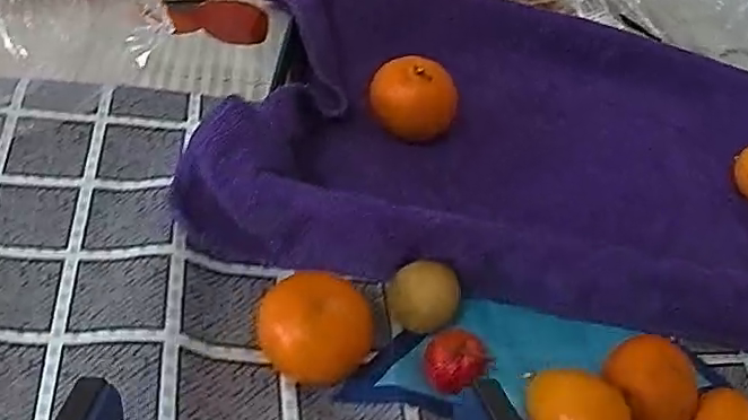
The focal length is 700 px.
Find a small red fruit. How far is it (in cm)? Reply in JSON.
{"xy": [453, 356], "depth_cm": 23.2}
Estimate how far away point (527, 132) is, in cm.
35.2
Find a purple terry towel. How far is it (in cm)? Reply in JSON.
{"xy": [579, 182], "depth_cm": 32.7}
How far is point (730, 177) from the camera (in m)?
0.349
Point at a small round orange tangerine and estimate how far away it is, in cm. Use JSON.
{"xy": [409, 90], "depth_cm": 31.1}
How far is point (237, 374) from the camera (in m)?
0.236
